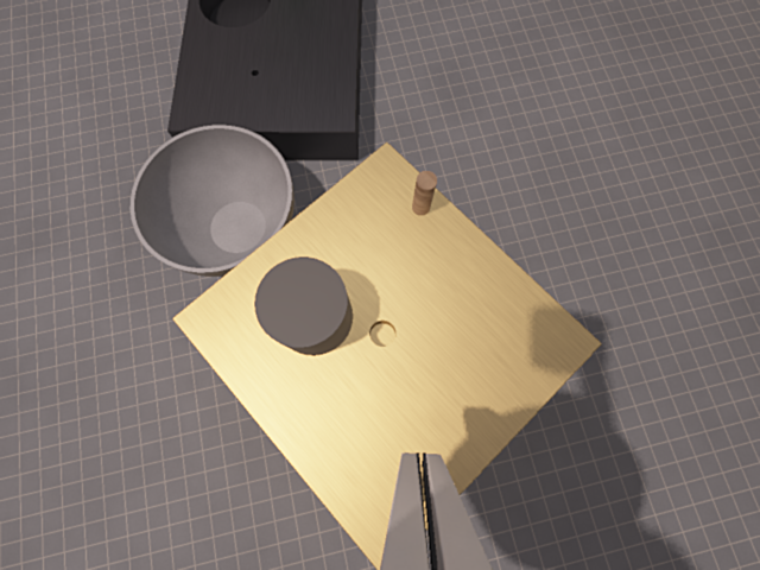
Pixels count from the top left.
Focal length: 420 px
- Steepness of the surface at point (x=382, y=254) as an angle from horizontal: 0 degrees
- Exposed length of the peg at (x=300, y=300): 3.7 cm
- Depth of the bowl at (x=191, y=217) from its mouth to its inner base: 4.8 cm
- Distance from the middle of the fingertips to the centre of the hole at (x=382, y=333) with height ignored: 4.7 cm
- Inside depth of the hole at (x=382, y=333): 1.1 cm
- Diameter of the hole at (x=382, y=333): 1.3 cm
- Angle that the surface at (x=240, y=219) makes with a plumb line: 90 degrees
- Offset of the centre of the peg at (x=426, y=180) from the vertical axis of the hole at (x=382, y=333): 7.0 cm
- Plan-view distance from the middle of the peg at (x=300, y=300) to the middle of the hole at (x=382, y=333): 3.5 cm
